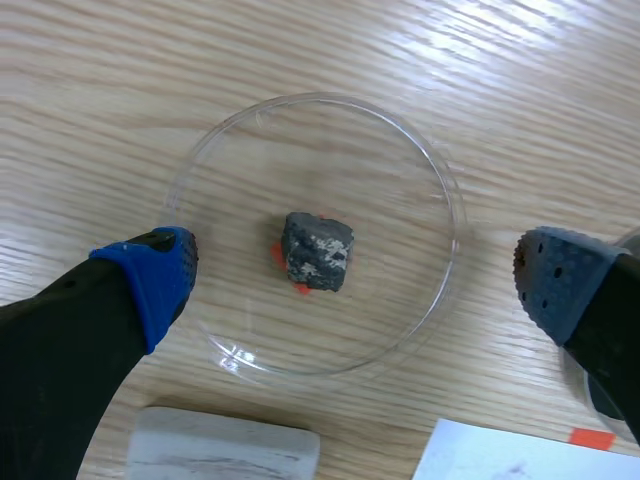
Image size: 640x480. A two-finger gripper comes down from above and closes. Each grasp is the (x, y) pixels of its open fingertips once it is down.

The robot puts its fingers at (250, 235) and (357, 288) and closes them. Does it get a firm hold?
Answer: Yes

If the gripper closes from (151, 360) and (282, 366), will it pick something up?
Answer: No

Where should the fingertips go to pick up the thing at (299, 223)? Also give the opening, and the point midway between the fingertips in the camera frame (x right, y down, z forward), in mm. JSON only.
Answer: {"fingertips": [[246, 241], [381, 258]], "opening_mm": 43, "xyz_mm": [-3, 1, 124]}

